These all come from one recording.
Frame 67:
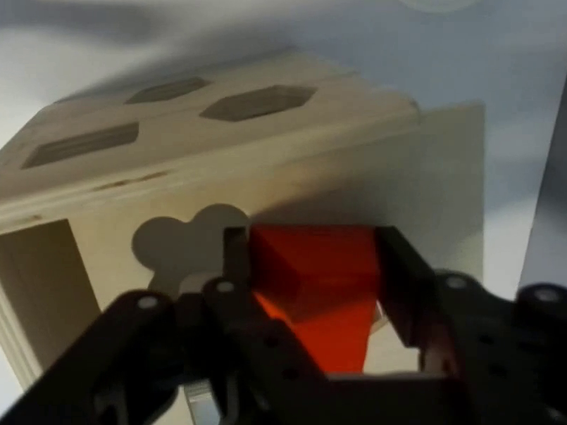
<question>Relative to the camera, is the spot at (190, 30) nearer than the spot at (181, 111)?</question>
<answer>no</answer>
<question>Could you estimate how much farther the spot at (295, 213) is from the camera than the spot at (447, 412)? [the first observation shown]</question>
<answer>Close to 0.072 m.</answer>
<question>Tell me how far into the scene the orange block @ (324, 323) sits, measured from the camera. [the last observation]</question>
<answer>Close to 0.149 m.</answer>
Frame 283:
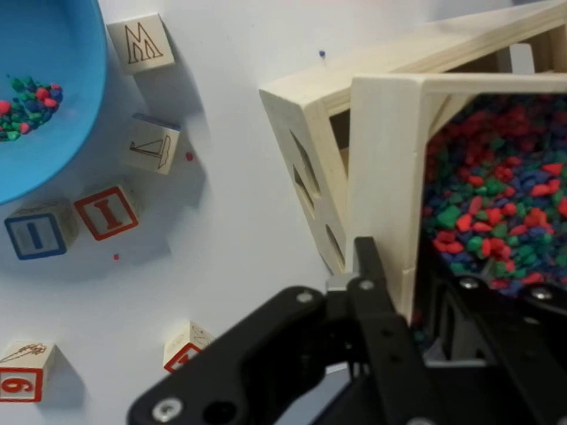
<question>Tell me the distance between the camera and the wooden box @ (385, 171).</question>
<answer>0.149 m, roughly.</answer>
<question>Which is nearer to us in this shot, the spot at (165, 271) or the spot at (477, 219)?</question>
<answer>Going with the spot at (477, 219).</answer>
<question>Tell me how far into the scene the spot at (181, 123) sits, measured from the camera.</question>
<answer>That's 0.310 m.</answer>
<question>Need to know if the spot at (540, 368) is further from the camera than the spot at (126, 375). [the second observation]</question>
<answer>no</answer>
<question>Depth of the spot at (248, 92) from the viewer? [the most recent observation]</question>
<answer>It's about 0.311 m away.</answer>
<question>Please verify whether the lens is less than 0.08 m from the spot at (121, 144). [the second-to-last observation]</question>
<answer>no</answer>
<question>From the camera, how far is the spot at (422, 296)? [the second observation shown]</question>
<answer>That's 0.156 m.</answer>
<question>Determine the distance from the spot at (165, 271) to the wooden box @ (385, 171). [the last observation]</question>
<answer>Looks like 0.240 m.</answer>
